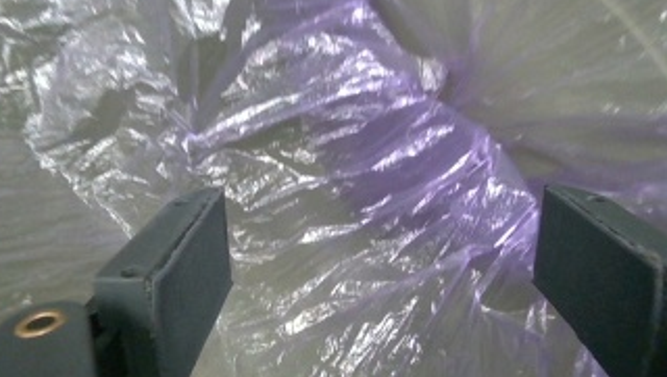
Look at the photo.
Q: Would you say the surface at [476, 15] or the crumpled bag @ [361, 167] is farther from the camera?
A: I'd go with the surface at [476, 15].
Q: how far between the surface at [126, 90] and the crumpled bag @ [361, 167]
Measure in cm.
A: Straight line: 5.9 centimeters.
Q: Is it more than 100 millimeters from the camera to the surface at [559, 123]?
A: yes
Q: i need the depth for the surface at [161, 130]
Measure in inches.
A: About 4.3 inches.
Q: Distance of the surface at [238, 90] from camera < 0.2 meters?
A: yes
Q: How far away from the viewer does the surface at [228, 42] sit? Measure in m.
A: It's about 0.106 meters away.
